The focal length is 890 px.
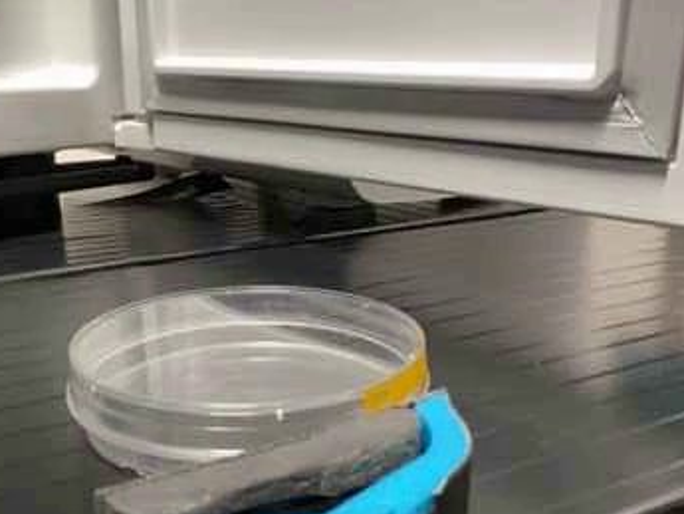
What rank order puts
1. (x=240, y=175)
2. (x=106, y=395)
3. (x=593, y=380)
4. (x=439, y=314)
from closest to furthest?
(x=106, y=395), (x=593, y=380), (x=439, y=314), (x=240, y=175)

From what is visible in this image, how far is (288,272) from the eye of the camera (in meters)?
0.37

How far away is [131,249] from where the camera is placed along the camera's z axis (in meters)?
0.42

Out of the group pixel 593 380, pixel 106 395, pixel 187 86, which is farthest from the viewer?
pixel 187 86

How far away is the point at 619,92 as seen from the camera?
283mm

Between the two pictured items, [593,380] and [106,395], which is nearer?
[106,395]

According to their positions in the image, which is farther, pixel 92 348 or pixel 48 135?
pixel 48 135

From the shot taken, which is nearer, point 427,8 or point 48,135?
point 427,8

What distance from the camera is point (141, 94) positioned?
1.588 ft

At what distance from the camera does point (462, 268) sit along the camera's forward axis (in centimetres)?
37.8

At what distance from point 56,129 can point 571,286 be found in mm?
283

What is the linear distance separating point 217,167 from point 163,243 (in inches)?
4.26

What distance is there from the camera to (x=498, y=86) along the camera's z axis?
1.010ft

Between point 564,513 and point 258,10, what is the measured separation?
0.941 ft

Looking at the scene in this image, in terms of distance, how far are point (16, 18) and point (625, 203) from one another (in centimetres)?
38.1

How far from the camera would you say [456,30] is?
12.81 inches

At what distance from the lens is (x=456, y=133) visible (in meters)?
0.33

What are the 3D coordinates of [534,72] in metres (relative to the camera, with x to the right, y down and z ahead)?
(0.063, -0.060, 0.299)

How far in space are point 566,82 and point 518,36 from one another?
0.096 feet

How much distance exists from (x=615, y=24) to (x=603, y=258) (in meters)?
0.14

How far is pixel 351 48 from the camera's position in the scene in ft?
1.20

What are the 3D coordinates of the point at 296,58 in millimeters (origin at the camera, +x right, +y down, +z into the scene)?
(-20, -85, 392)

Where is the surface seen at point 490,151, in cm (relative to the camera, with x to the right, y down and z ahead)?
(5.3, -3.7, 32.2)
